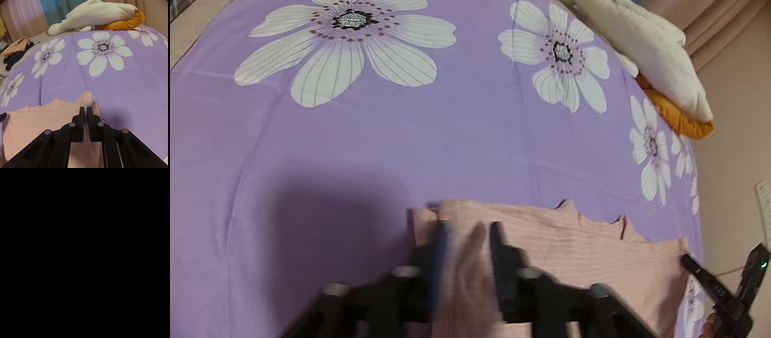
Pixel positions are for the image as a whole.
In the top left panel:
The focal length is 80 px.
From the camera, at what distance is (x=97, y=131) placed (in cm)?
6.9

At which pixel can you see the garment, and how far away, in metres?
(40, 116), 0.193 metres

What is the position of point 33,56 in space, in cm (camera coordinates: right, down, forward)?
(-33.6, -18.8, 42.7)

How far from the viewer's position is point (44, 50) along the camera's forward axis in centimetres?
40.0

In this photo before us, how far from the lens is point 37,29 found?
2.892 ft

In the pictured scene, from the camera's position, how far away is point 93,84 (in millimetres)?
229

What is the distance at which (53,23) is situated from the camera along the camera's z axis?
86.4 cm

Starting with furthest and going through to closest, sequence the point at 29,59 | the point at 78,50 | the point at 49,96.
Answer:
the point at 29,59, the point at 78,50, the point at 49,96

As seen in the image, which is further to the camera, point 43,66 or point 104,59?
point 43,66

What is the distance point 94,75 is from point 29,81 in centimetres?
32.3

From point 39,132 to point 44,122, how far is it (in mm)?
33

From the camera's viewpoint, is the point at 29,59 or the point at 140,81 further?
the point at 29,59

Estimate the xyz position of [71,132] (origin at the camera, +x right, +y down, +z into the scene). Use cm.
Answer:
(-1.2, 4.7, 6.7)

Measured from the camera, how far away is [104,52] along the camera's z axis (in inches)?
11.25

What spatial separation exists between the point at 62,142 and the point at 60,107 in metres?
0.159

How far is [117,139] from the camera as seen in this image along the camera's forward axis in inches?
2.38

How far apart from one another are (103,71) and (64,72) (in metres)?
0.139

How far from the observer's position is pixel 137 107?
0.155 m

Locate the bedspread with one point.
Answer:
[124,90]
